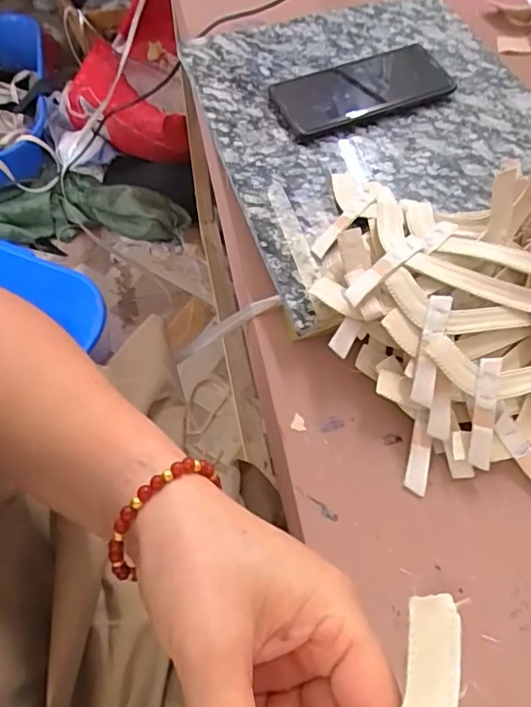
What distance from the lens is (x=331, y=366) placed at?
0.391 metres

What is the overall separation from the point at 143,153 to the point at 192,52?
766 millimetres

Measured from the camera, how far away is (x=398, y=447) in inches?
14.76

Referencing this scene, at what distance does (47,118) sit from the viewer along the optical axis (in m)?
1.332

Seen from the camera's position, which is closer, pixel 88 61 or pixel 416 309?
pixel 416 309

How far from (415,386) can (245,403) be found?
709 mm

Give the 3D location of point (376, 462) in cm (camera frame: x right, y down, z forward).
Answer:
(7.5, 7.2, 37.2)

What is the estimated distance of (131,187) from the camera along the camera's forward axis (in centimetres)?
128.4

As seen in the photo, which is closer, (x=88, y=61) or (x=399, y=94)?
(x=399, y=94)

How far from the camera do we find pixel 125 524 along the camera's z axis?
0.755 ft

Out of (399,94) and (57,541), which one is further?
(399,94)

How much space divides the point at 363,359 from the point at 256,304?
0.097 metres

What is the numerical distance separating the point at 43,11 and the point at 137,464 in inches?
73.25

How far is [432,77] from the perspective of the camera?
1.562ft

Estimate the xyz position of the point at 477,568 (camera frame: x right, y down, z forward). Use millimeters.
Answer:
(130, 130, 341)

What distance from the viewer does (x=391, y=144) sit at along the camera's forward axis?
1.496ft

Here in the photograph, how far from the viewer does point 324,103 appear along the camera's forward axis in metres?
0.469

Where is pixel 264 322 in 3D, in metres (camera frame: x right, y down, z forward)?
(0.000, -0.025, 0.426)

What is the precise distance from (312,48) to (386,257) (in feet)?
0.933

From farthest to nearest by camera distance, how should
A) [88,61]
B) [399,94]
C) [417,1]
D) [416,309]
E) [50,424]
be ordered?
[88,61]
[417,1]
[399,94]
[416,309]
[50,424]

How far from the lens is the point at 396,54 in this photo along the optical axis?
500mm

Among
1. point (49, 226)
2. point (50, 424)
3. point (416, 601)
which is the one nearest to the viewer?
point (416, 601)

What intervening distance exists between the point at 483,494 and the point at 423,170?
259mm
